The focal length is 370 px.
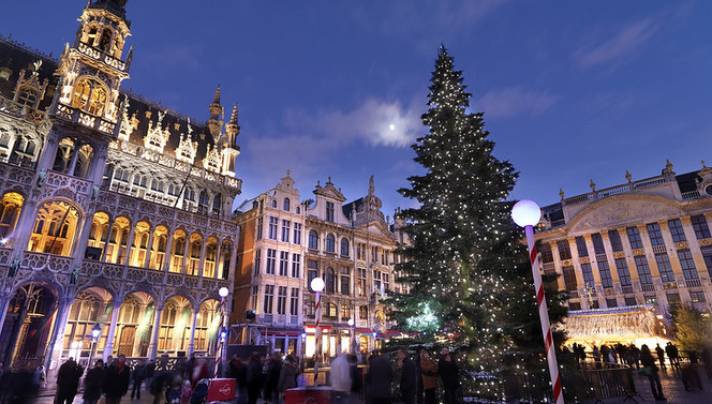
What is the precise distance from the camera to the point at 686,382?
1403cm

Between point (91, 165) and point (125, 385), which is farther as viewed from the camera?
point (91, 165)

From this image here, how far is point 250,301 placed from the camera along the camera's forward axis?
112 ft

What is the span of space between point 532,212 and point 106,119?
29.6 m

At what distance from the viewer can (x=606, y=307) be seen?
143 feet

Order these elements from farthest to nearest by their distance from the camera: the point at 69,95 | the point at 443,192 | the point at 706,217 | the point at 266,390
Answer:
1. the point at 706,217
2. the point at 69,95
3. the point at 443,192
4. the point at 266,390

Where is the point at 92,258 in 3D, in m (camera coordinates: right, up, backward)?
(-17.94, -3.87, -25.17)

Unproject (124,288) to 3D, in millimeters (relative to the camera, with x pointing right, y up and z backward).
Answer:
(-15875, -5967, -25375)

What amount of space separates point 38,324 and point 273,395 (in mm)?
18433

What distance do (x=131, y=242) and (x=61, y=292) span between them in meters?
5.16

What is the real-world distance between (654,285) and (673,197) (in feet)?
34.1

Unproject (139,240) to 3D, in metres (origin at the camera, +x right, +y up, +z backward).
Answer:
(-17.10, -3.06, -29.23)

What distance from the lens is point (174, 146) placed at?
3431 cm

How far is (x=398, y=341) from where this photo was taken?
48.0ft

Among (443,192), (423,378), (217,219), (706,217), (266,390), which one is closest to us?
(423,378)

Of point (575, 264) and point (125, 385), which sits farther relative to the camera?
point (575, 264)

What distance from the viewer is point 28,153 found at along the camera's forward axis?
83.9ft

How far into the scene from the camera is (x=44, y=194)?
23266 mm

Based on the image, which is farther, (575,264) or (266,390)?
(575,264)

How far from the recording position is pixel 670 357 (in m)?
23.2

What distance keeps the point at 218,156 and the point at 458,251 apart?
2825 centimetres

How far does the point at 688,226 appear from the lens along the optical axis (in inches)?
1610

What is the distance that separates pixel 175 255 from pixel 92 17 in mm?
19767
